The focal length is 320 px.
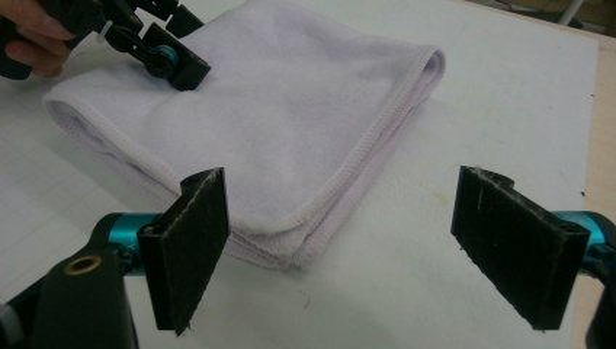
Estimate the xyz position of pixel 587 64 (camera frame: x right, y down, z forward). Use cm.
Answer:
(26.3, -10.4, 29.4)

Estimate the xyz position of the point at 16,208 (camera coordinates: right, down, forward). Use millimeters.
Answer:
(-156, 18, 168)

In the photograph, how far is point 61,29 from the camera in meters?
0.187

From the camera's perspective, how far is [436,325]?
137mm

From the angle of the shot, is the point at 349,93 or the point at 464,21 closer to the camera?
the point at 349,93

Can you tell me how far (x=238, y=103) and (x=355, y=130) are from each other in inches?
2.94

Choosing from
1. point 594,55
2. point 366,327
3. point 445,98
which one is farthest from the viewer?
point 594,55

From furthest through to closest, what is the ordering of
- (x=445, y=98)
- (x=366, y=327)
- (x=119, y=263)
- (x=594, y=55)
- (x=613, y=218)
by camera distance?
(x=594, y=55) > (x=445, y=98) > (x=613, y=218) > (x=366, y=327) > (x=119, y=263)

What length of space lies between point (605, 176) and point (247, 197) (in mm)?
227

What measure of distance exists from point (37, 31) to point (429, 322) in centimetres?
27.0

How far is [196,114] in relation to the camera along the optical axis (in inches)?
7.42

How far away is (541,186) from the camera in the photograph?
0.632 feet

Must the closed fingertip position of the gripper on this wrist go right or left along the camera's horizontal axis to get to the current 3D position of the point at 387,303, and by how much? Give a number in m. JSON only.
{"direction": "right", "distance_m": 0.027}

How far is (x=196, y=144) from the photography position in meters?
0.174

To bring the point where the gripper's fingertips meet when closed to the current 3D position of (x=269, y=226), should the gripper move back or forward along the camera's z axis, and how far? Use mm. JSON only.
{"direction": "forward", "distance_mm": 25}

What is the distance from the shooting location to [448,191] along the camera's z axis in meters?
0.187

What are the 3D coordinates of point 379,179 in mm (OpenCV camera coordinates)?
(44, 3, 191)

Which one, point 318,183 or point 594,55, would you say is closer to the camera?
point 318,183

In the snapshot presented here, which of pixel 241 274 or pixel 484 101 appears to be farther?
pixel 484 101

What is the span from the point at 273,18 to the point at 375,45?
79 millimetres

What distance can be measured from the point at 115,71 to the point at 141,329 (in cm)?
15.7

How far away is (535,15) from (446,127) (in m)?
2.199

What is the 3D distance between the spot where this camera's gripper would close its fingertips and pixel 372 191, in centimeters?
7.8

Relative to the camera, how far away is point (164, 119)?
0.593 feet

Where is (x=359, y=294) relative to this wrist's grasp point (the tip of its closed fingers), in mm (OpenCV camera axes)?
(15, 47, 33)

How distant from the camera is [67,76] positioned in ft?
0.825

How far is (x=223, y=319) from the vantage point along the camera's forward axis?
13.6 centimetres
